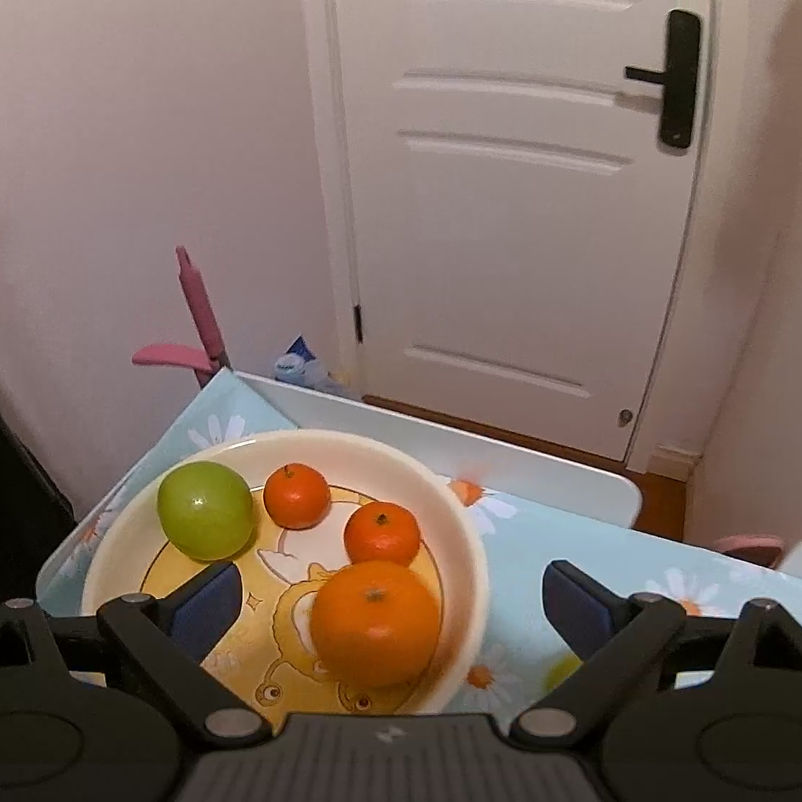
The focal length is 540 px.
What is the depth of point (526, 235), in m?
1.050
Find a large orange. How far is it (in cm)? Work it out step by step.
Location: (374, 620)
Edge pixels: (311, 634), (439, 613)
Apparent span = sqrt((439 - 311)^2 + (634 - 613)^2) = 130 px
Actual span: about 5.4 cm
Depth = focal length * actual span / apparent span = 540 * 5.4 / 130 = 22.4 cm
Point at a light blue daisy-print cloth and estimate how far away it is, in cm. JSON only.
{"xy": [522, 532], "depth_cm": 29.0}
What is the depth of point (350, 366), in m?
1.509
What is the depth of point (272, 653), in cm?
23.9
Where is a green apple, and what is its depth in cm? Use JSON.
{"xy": [207, 516], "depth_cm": 25.3}
